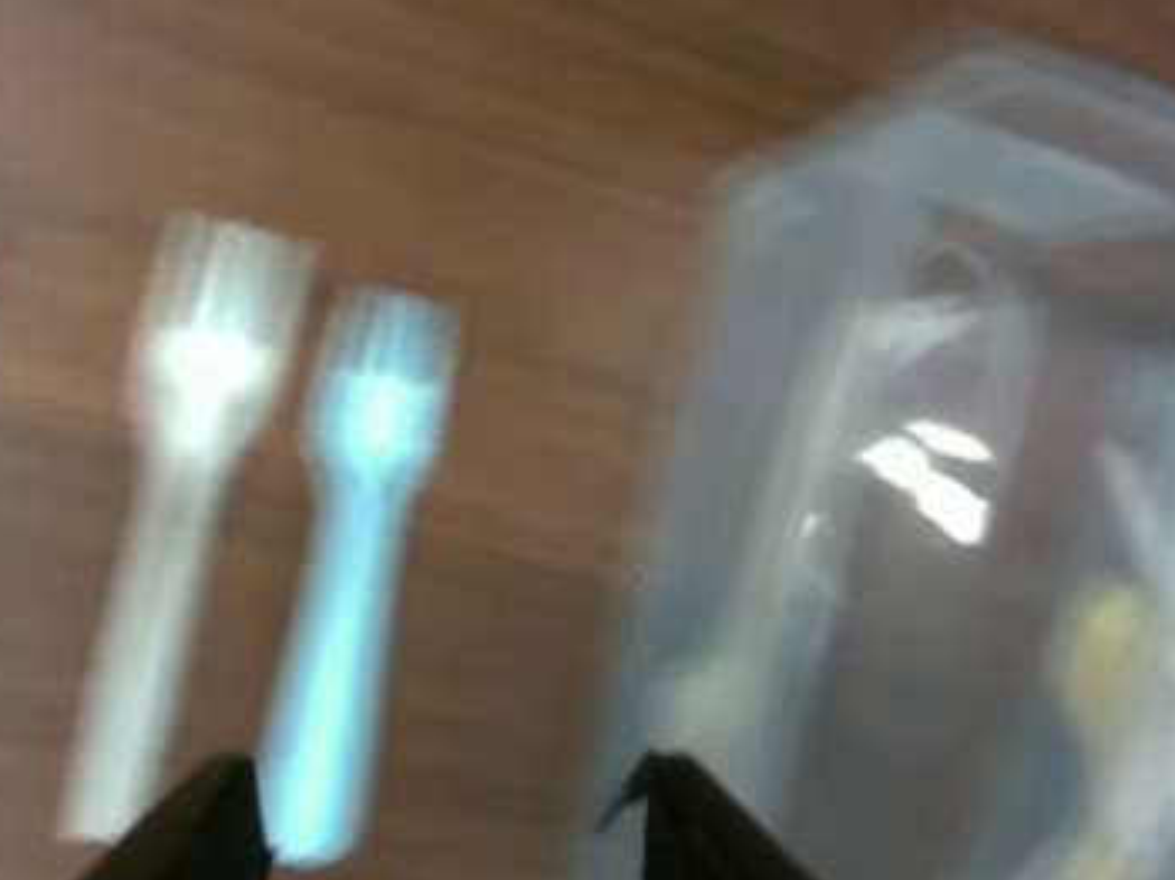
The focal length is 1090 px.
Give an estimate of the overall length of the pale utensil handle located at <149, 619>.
about 0.102 meters

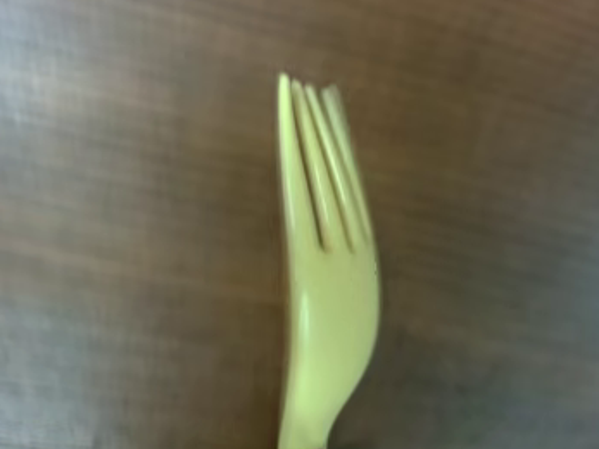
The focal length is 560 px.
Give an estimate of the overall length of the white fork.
about 0.061 meters

